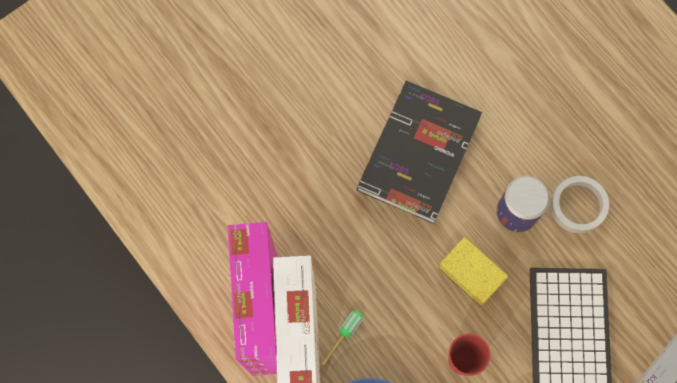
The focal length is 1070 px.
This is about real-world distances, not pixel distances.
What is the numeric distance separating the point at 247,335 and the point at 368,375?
34.6 cm

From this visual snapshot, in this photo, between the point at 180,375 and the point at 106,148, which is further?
the point at 180,375

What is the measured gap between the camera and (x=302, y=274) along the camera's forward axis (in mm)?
1547

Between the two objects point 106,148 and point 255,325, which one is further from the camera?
point 106,148

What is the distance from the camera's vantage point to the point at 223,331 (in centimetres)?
181.9

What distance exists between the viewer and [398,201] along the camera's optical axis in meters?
1.847

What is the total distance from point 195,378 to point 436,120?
2.963 ft

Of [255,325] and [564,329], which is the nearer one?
[255,325]

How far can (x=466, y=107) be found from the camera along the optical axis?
1889 mm

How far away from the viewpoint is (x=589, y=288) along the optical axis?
1.818 m

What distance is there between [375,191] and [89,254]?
907 mm

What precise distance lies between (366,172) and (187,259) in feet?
1.136

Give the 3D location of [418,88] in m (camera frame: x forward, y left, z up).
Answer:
(1.898, -0.143, 0.182)

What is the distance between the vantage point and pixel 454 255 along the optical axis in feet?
5.941

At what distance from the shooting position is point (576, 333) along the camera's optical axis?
70.85 inches

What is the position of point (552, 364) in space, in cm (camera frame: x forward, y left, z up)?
(178.7, -35.7, -28.9)

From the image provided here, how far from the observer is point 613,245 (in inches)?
73.00
